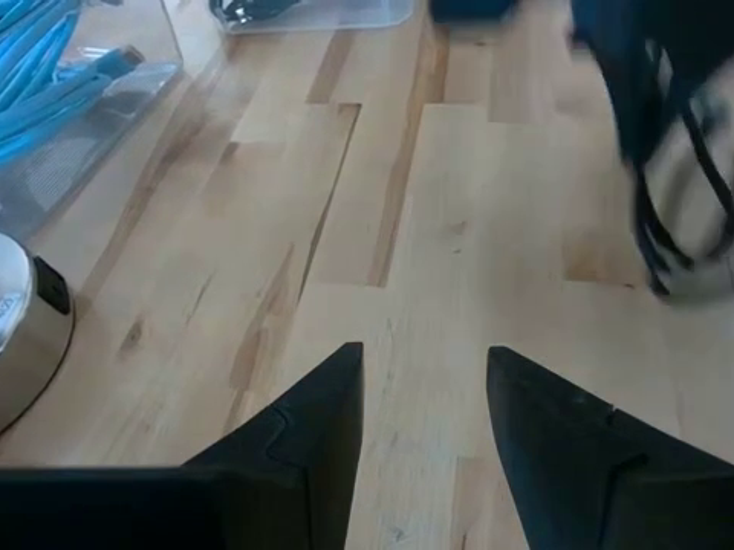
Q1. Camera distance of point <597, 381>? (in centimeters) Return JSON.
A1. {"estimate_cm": 21.6}

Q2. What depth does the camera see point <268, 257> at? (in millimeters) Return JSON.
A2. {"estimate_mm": 284}

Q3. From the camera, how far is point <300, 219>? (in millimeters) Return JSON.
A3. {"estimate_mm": 299}

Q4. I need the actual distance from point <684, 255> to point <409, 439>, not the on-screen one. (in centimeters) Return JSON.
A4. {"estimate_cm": 17.0}

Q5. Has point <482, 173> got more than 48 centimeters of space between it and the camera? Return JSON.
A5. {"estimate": false}

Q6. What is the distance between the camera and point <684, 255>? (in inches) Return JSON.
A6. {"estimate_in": 9.8}

